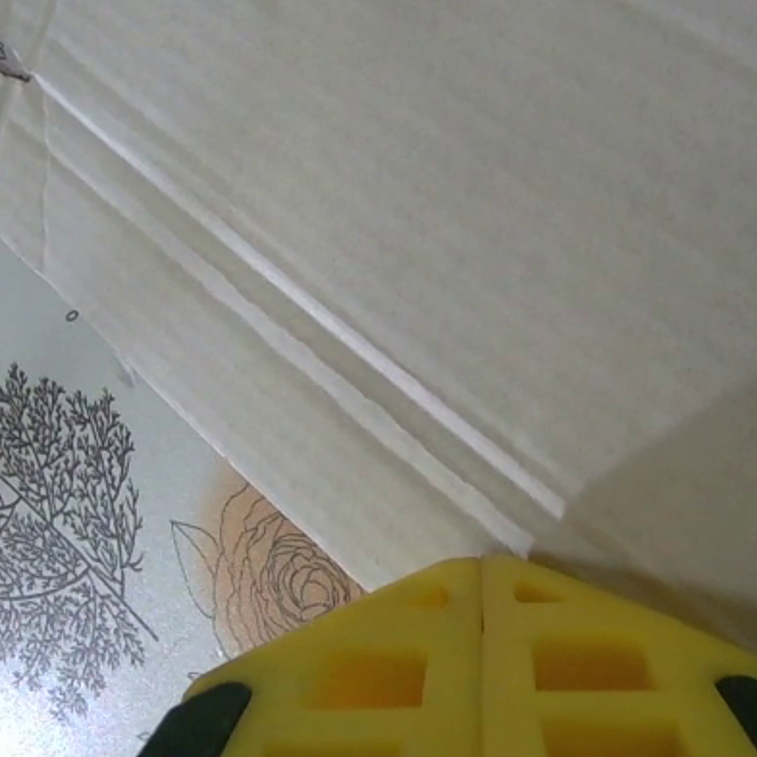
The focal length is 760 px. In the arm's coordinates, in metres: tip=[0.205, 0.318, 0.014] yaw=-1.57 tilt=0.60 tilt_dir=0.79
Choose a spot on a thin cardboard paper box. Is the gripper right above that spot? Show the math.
Thin cardboard paper box: at (601, 207)
Going straight down, the gripper lands at: (489, 587)
Offset right in the picture ≈ 0.015 m
Offset up in the picture ≈ 0.047 m
Picture right, in the arm's axes = (cos(yaw), sin(yaw)) = (cos(-1.57), sin(-1.57)) = (0.001, -1.000)
Picture up, in the arm's axes = (-sin(yaw), cos(yaw)) = (1.000, 0.001)
Move = offset right × picture right + offset up × picture up = 0.015 × (0.001, -1.000) + 0.047 × (1.000, 0.001) = (0.047, -0.015) m
Goal = tip + move = (0.205, 0.318) + (0.047, -0.015) = (0.252, 0.303) m
Length of the move = √(0.047² + (-0.015)²) = 0.049 m
Lined up (within 0.02 m)? 0.049 ≥ 0.02, so no
